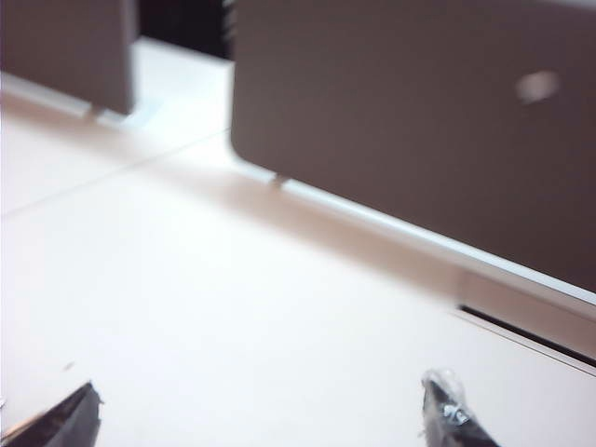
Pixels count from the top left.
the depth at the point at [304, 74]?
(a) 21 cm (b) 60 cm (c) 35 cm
b
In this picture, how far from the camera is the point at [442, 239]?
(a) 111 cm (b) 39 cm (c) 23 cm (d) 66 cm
d
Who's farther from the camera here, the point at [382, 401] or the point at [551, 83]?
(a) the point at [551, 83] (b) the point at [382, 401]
a
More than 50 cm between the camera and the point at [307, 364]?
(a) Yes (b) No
b
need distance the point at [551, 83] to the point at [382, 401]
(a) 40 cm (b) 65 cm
a
